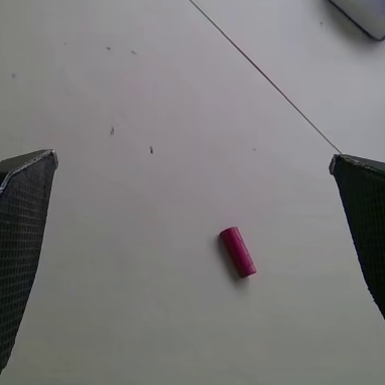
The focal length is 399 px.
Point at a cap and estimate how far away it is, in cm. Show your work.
Pixel: (236, 251)
Opposite edges: (227, 229), (249, 276)
Size in the image = sqrt((249 - 227)^2 + (276 - 229)^2) = 52 px
Actual size: about 3.2 cm
Distance from the camera = focal length * actual size / size in the image = 399 * 3.2 / 52 = 24.6 cm
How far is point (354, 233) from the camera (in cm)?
9.4
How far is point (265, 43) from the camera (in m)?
0.409
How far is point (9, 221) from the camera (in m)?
0.073
